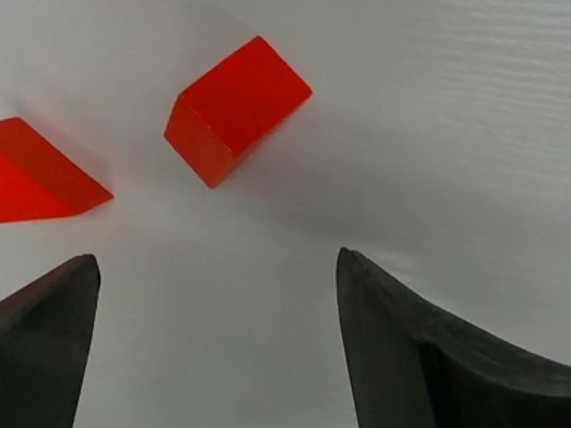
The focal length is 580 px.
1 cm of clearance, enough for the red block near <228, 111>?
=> No.
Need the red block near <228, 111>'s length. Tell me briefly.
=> 4 cm.
